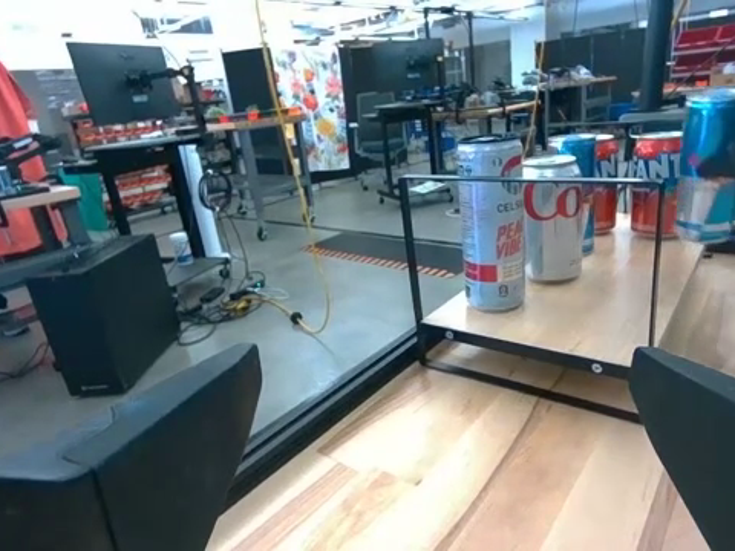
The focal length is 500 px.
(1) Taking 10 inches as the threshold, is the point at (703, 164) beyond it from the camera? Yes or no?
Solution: yes
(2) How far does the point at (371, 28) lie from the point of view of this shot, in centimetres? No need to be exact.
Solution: Around 453 centimetres.
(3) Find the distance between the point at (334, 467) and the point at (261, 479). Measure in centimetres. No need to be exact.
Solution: I get 5 centimetres.
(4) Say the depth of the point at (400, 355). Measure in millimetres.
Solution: The depth is 462 millimetres.
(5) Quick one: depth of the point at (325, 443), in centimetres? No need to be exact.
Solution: The camera is 37 centimetres from the point at (325, 443).
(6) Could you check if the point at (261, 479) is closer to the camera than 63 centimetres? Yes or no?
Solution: yes
